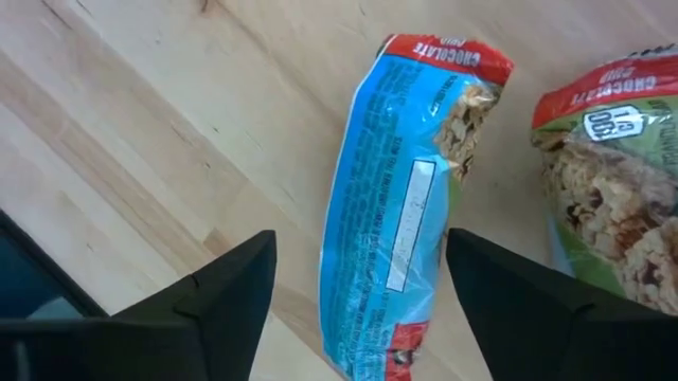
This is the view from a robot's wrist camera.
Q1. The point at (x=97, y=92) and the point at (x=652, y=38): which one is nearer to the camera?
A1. The point at (x=652, y=38)

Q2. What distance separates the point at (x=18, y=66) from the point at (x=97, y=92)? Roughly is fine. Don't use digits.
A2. Five centimetres

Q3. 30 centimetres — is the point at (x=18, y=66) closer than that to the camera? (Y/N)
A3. Y

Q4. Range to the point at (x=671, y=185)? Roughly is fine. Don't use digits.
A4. Seven centimetres

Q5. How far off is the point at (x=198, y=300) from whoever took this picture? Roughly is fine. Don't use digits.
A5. Six centimetres

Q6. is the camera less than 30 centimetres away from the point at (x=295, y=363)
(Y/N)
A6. Y

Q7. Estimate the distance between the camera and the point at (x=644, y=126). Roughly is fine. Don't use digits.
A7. Seven centimetres

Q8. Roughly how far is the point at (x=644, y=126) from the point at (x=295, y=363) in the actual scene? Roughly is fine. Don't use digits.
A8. Fifteen centimetres

